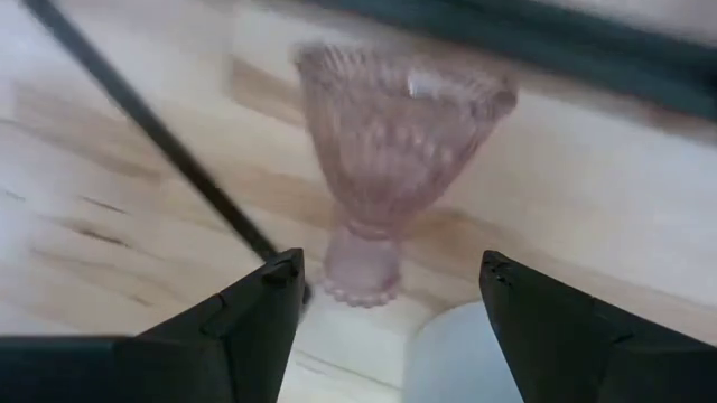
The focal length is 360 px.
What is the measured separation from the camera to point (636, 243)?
154mm

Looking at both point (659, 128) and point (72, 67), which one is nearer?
point (659, 128)

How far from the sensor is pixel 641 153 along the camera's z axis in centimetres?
14.2

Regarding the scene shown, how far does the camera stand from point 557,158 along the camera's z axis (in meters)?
0.15

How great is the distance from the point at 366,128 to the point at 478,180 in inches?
2.11

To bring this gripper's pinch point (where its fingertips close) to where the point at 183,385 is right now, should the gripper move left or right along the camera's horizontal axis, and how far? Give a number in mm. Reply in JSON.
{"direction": "left", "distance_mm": 33}

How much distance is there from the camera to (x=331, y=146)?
0.16m

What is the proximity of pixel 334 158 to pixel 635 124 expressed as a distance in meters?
0.12

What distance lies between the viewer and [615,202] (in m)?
0.15

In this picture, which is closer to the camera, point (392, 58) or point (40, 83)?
point (392, 58)

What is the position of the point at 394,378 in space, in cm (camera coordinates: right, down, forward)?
(2.0, 9.8, 20.2)

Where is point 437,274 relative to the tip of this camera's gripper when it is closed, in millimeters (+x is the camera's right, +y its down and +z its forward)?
(27, 16, 67)

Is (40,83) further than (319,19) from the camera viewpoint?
Yes

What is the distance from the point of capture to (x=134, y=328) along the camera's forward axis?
0.23 metres

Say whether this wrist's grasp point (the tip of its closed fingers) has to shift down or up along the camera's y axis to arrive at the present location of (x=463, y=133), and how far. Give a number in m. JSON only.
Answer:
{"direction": "up", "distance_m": 0.047}

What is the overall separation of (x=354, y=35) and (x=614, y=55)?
0.312ft

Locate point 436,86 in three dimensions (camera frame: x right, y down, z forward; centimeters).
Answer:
(3.1, -4.7, 14.5)

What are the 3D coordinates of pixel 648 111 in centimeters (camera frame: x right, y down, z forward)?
(10.6, -3.4, 13.2)

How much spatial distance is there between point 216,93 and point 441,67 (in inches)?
4.01

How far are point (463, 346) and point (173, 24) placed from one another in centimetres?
20.7

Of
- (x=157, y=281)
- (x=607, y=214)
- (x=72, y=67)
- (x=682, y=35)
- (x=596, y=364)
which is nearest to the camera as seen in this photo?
(x=596, y=364)

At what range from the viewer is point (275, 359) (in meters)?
0.08

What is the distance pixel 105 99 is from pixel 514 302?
0.667 ft

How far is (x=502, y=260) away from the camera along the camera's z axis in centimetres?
9.6

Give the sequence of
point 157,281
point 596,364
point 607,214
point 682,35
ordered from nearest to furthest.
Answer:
point 596,364 → point 682,35 → point 607,214 → point 157,281

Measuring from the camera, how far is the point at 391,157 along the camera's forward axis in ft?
0.51

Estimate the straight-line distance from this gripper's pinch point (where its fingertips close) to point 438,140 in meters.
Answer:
0.07
